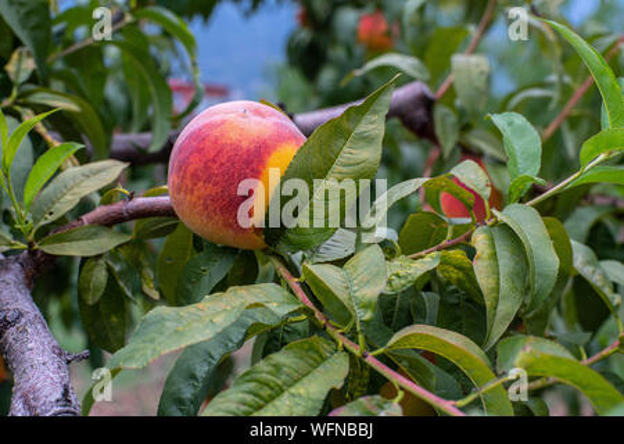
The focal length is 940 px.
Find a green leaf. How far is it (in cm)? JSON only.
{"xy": [198, 322], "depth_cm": 41.8}
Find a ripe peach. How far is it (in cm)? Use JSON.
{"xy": [226, 167], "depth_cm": 50.1}
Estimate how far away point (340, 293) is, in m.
0.433
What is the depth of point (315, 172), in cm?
47.8
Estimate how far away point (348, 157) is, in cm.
47.6
